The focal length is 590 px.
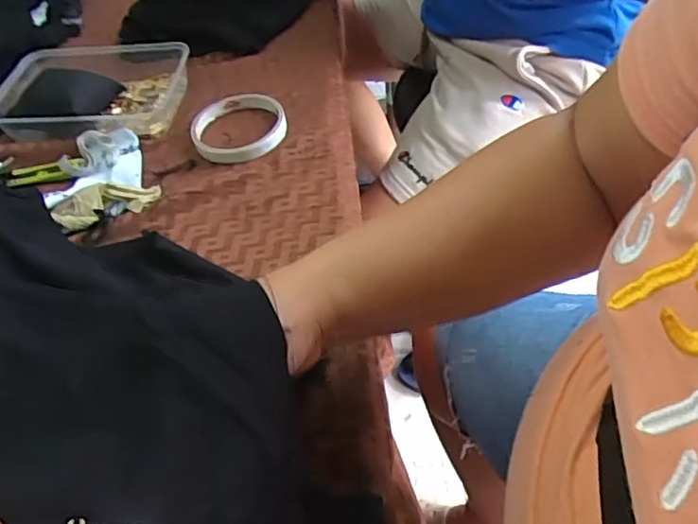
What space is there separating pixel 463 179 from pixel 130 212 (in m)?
0.276

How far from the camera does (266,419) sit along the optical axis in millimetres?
233

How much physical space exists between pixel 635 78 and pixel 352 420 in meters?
0.227

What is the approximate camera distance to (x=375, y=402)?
35.3 cm

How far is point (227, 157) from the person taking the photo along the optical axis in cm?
50.2

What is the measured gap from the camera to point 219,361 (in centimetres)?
24.0

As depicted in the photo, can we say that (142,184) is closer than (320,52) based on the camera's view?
Yes

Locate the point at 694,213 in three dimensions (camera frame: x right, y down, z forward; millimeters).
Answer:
(108, -15, 183)

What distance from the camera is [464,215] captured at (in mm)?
307

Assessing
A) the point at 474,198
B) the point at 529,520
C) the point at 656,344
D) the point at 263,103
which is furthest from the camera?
the point at 263,103

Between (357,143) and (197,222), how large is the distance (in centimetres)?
80.3

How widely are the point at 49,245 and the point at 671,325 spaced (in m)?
0.406

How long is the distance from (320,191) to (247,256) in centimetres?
8.0

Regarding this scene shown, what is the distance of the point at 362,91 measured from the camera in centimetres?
116.4

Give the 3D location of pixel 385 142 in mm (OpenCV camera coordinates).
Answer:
(77, -254, 1248)

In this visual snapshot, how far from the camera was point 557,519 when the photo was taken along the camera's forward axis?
0.856 ft

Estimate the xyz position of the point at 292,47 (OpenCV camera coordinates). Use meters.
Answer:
(-0.059, -0.225, 0.616)

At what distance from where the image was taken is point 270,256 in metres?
0.430

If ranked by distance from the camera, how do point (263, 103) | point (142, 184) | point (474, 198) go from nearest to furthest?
point (474, 198), point (142, 184), point (263, 103)

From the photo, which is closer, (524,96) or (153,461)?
(153,461)

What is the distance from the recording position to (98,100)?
0.568 m

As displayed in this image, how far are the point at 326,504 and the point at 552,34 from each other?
59.4 centimetres

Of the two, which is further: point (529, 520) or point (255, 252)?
point (255, 252)
